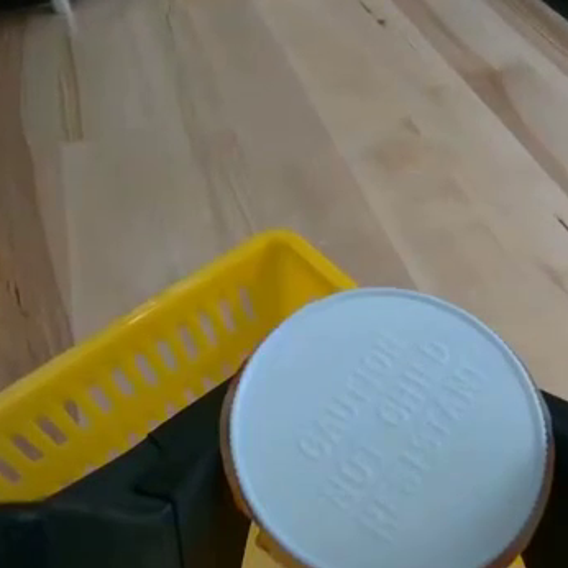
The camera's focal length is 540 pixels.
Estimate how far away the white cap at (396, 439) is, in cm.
7.0
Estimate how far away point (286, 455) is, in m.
0.066
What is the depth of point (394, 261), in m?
0.224
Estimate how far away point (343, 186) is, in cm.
25.3
